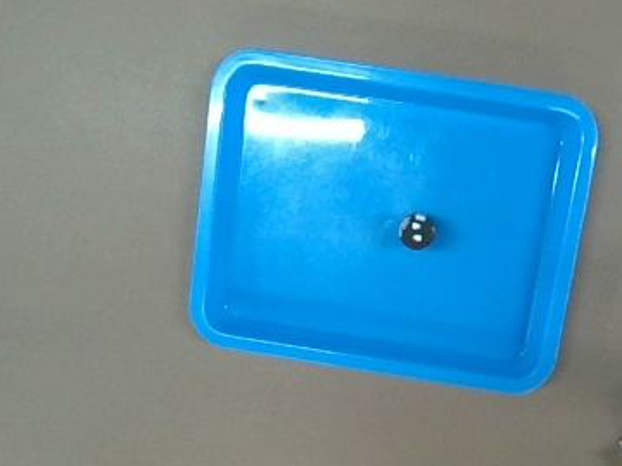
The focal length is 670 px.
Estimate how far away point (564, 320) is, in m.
0.593
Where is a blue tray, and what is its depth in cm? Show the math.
Pixel: (317, 264)
Opposite edges: (200, 191), (576, 250)
Apparent size = √((576 − 200)² + (250 − 191)²) = 381 px
Real size ≈ 33.4 cm
Distance from the camera = focal length × real size ÷ apparent size = 670 × 33.4 ÷ 381 = 58.7 cm
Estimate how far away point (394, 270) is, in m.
0.620
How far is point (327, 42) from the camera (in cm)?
59.0
